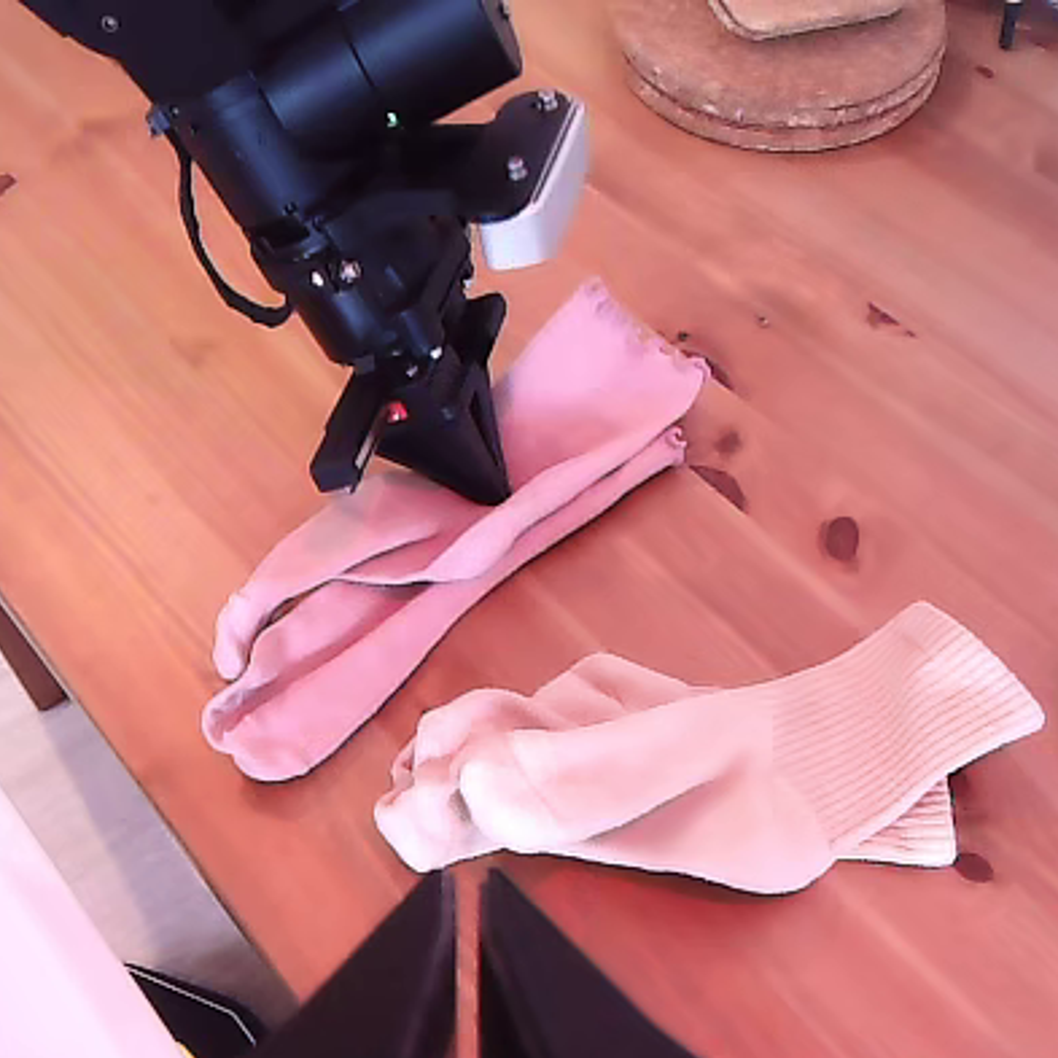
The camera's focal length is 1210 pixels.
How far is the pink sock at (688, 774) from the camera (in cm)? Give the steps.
Actual size ≈ 23.6 cm
Edge pixels: (381, 825), (1040, 717)
Size in pixels = √((1040 − 381)² + (825 − 717)²) = 668 px
Distance = focal length × actual size / size in pixels = 1210 × 23.6 / 668 = 42.7 cm
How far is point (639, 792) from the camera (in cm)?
40.1
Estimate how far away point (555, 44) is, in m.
0.704
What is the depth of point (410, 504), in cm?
51.5
